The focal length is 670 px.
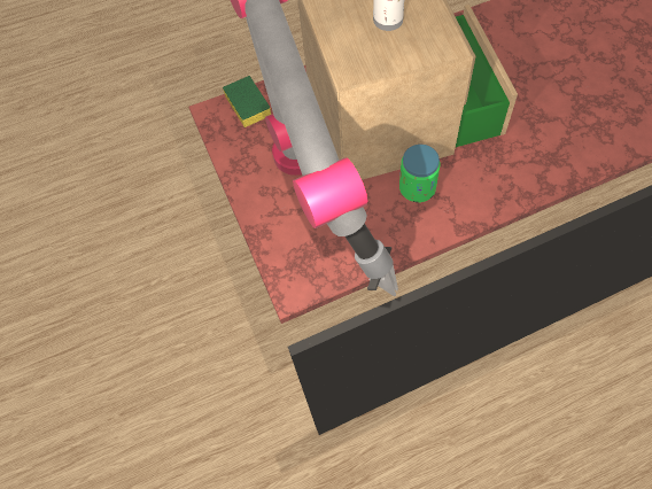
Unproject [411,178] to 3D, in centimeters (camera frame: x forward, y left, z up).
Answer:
(143.3, -18.5, 14.3)

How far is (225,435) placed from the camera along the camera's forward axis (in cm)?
194.1

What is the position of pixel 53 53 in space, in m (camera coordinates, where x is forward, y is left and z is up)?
(2.612, 1.035, 0.730)

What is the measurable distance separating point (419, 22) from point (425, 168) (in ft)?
0.983

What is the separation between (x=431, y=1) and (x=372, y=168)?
15.13 inches

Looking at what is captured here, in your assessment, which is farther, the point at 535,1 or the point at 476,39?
the point at 535,1

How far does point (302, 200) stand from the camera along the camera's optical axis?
1066mm

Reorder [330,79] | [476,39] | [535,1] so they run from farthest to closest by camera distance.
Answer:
1. [535,1]
2. [476,39]
3. [330,79]

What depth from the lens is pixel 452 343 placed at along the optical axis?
168.6cm

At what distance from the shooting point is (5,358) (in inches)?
82.01

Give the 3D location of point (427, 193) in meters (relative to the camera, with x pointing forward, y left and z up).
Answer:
(1.485, -0.228, 0.115)

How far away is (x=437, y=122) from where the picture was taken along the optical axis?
4.704ft

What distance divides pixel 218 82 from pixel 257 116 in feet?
3.155

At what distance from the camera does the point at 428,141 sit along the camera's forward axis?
4.897ft

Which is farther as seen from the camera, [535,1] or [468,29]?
[535,1]

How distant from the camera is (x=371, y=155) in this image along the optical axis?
1.476 metres

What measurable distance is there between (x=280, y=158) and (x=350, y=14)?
0.375 m

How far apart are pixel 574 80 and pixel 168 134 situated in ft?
4.643

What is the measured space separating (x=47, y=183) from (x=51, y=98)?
37.0 cm

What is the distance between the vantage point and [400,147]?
1.480m

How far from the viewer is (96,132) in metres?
2.436

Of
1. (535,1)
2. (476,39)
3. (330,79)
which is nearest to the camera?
(330,79)
